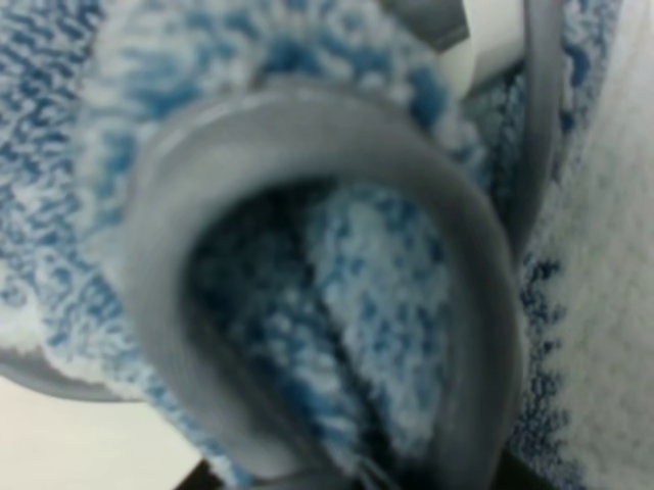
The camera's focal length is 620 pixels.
- Could you estimate how far the point at <16, 452> is from the camera?
- 182 mm
- The point at <171, 459> — depth?
- 190 mm
- Range to the point at <154, 472>?
- 190 mm
- Please estimate how far the point at <154, 472> lies from the point at <171, 459>.
- 6 mm
